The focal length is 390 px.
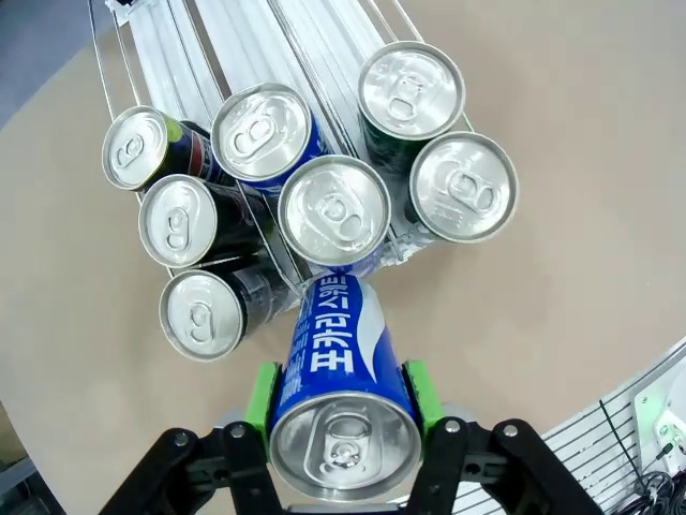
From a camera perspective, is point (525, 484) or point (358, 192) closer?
point (525, 484)

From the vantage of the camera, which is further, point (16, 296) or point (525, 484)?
point (16, 296)

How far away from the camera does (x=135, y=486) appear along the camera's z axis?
7.6 centimetres

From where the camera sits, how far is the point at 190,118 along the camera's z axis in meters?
0.318

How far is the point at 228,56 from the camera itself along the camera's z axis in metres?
0.312

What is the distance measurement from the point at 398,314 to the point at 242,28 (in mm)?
300

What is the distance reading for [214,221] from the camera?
0.199m

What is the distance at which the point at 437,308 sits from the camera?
1.044 ft

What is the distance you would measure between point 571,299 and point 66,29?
0.644 meters

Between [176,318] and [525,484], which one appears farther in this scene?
[176,318]

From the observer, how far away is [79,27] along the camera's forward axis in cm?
32.7

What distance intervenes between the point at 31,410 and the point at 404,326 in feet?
1.635

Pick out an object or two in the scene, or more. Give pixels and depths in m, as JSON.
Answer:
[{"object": "rack", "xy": [248, 44], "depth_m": 0.310}, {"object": "blue can", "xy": [333, 343], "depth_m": 0.136}]

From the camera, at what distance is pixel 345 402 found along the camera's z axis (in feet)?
0.361

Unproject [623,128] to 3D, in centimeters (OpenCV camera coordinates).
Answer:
(27.0, -12.8, 29.1)

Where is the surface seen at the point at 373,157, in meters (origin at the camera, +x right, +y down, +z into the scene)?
(0.021, -0.077, 0.281)

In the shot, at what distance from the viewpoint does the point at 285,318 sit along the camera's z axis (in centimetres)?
32.9

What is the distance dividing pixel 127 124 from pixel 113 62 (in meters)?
0.212
